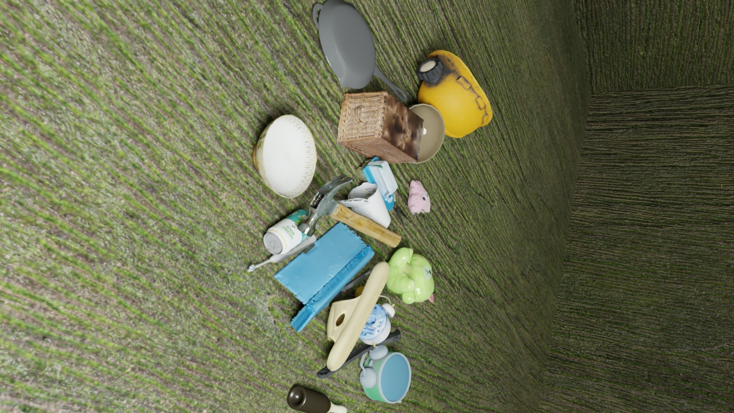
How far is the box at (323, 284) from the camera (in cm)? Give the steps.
Opposite edges: (290, 325), (371, 248)
Real span across the view ≈ 23.2 cm
Apparent span = sqrt((371 - 290)^2 + (325 - 248)^2) = 112 px
Focal length ≈ 530 px
Depth = focal length * real span / apparent span = 530 * 23.2 / 112 = 109.8 cm
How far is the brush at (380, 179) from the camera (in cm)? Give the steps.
Opposite edges: (361, 166), (392, 208)
Real span across the view ≈ 12.1 cm
Apparent span = sqrt((392 - 361)^2 + (208 - 166)^2) = 52 px
Depth = focal length * real span / apparent span = 530 * 12.1 / 52 = 123.3 cm
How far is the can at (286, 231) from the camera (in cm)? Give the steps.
Opposite edges: (263, 242), (308, 214)
Real span across the view ≈ 10.0 cm
Apparent span = sqrt((308 - 263)^2 + (242 - 214)^2) = 53 px
Depth = focal length * real span / apparent span = 530 * 10.0 / 53 = 100.0 cm
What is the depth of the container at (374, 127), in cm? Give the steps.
Opposite edges: (338, 127), (423, 127)
Real span across the view ≈ 19.2 cm
Apparent span = 423 - 338 = 85 px
Depth = focal length * real span / apparent span = 530 * 19.2 / 85 = 119.7 cm
